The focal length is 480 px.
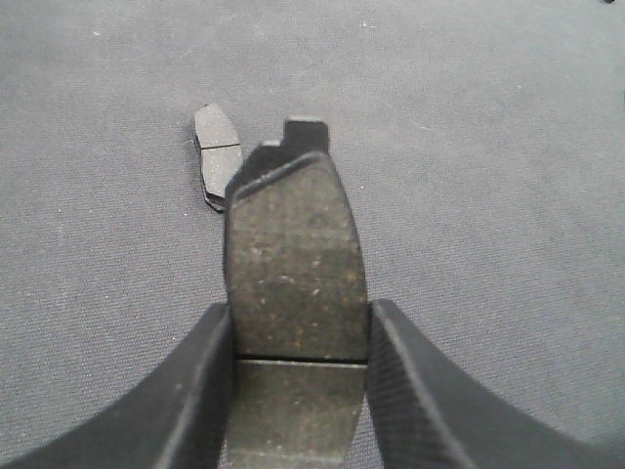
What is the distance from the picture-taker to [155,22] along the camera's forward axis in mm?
480

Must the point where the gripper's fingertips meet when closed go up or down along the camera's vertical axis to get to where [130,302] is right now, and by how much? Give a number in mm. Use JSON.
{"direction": "down", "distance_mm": 29}

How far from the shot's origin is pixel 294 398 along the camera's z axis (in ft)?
0.396

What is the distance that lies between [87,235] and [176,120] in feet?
0.417

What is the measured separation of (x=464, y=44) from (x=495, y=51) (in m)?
0.037

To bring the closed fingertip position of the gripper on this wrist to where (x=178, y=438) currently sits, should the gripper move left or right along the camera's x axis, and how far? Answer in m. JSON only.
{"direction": "left", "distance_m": 0.017}

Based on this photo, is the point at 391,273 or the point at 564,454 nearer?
the point at 564,454

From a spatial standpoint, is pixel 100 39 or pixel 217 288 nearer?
pixel 217 288

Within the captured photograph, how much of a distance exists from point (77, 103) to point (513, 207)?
0.383 m

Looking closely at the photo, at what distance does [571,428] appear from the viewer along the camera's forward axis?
32.9 centimetres

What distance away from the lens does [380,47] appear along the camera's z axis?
20.35 inches

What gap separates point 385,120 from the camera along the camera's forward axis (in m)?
0.457

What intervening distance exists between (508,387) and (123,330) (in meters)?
0.263

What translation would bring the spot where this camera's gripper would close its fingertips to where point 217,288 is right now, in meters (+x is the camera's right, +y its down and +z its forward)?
(-0.059, 0.022, 0.218)

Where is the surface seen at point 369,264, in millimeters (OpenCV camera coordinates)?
(53, 39, 371)

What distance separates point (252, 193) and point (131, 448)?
0.063 metres

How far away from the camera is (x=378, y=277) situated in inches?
14.39

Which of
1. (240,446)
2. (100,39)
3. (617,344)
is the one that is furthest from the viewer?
(100,39)

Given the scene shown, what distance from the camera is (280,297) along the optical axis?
116mm

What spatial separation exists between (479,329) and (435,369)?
29.7cm

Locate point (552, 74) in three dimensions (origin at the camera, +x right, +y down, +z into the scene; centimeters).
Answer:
(27.9, -15.5, 53.9)

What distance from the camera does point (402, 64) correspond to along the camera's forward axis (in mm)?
507

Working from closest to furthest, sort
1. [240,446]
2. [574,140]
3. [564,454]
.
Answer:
[564,454], [240,446], [574,140]

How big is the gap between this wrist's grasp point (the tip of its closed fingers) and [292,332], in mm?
4

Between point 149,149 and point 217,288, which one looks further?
point 149,149

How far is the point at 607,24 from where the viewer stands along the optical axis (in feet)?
2.034

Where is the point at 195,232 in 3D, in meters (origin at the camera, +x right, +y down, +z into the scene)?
(-0.078, 0.013, 0.360)
